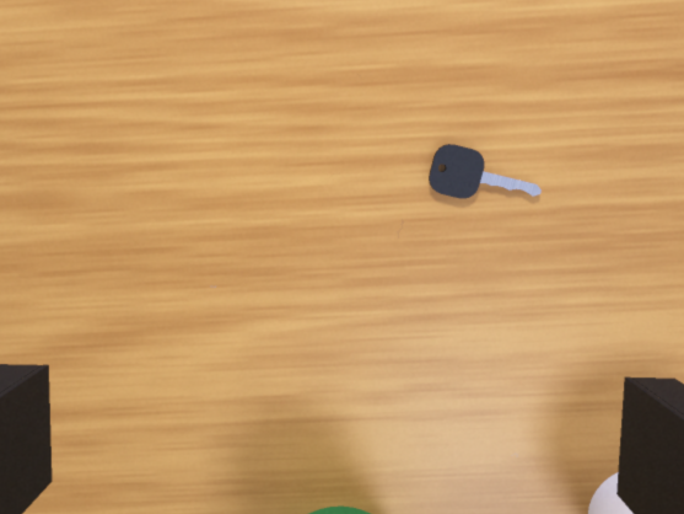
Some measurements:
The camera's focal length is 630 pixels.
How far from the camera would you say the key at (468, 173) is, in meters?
0.308
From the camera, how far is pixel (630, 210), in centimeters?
31.4
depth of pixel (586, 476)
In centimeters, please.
34.3
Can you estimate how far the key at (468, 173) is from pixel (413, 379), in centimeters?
11.1
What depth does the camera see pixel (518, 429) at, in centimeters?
33.8
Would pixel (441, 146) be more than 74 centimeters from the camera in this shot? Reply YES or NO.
NO.
